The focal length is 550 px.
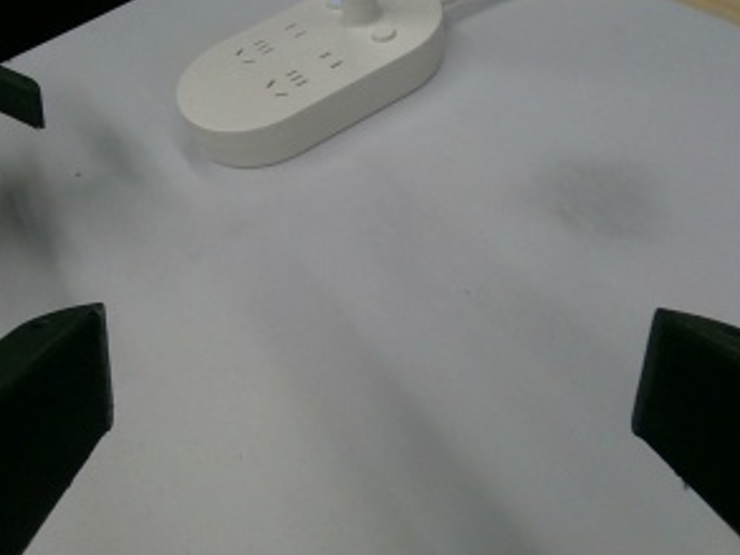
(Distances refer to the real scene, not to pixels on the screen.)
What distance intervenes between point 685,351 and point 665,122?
27.1 centimetres

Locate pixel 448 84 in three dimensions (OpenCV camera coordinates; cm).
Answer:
(4.8, -12.2, 35.3)

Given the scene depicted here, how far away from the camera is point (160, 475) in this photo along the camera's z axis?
0.760ft

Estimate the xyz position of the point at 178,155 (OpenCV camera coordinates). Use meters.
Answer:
(-0.125, -0.080, 0.348)

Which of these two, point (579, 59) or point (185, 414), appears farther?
point (579, 59)

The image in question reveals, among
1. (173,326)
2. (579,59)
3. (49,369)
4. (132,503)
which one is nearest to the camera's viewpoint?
(49,369)

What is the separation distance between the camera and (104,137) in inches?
14.51

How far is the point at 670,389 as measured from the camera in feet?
0.287

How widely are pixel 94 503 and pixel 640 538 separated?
21.6 cm

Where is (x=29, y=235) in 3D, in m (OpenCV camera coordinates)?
(-0.214, -0.026, 0.323)

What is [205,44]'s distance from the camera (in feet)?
1.370

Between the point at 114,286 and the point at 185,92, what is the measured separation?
0.130 meters

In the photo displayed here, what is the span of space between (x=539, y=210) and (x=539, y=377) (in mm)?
92

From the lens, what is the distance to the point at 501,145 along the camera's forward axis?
0.318m

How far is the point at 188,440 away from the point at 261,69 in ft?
0.739

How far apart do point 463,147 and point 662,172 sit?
101 mm

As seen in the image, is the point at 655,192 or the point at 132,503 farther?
the point at 655,192

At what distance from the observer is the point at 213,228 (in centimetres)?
30.9

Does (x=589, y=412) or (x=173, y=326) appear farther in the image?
(x=173, y=326)

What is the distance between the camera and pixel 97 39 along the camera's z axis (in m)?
0.444

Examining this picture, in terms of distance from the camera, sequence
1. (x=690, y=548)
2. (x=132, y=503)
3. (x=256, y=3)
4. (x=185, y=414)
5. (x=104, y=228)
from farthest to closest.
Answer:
(x=256, y=3) → (x=104, y=228) → (x=185, y=414) → (x=132, y=503) → (x=690, y=548)

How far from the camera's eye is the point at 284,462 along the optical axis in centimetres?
23.0

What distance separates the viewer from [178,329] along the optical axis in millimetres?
274
